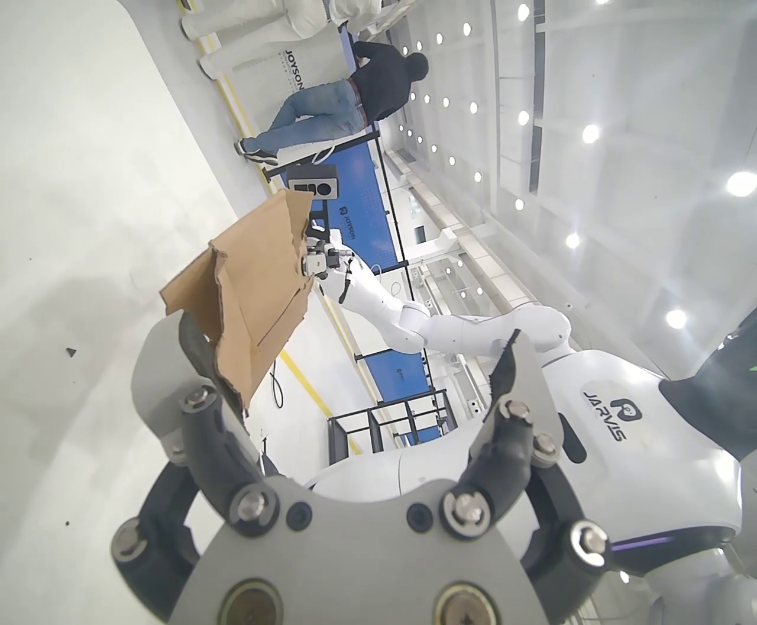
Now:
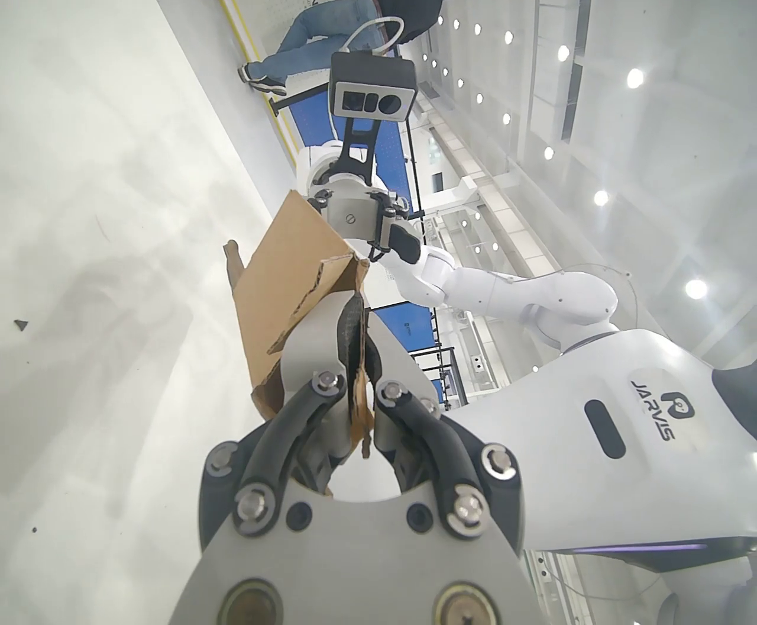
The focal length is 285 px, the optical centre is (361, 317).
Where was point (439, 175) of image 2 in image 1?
[420, 228]
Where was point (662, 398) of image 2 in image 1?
[612, 404]
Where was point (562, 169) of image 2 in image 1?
[533, 218]
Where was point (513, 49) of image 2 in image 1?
[479, 117]
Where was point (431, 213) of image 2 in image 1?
[416, 262]
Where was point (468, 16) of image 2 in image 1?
[436, 92]
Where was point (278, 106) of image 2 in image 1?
[270, 174]
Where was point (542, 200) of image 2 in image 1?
[518, 246]
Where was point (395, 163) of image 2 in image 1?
[378, 219]
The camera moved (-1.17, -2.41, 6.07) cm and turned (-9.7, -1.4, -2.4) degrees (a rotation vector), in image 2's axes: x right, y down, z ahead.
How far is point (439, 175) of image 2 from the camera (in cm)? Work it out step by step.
Same point in image 1: (420, 228)
Lens distortion: small
Without the rotation = (420, 228) rotated by (9.7, 1.4, 2.4) degrees = (437, 174)
Disparity in x = 437 - 439 = -2 px, too small to triangulate
Depth by eye ≈ 572.2 cm
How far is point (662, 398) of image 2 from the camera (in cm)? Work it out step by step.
Same point in image 1: (612, 404)
Lens distortion: too large to triangulate
Depth by eye ≈ 29.5 cm
